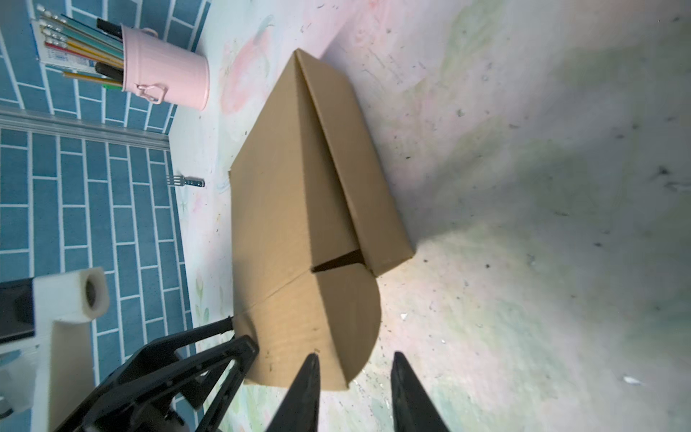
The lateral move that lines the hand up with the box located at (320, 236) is 1.4cm left.
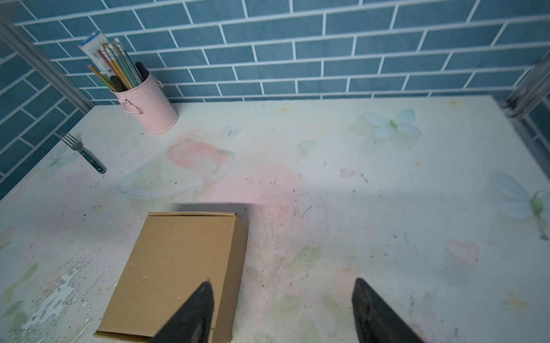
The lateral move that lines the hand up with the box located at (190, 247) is 12.6cm left.
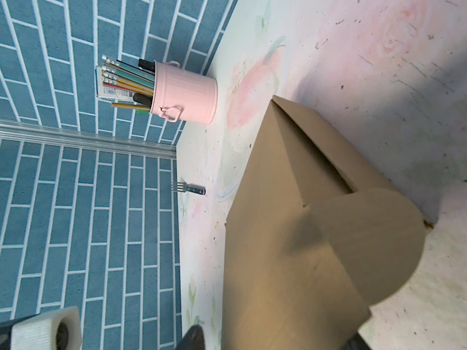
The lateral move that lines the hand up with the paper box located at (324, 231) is 2.4cm right.
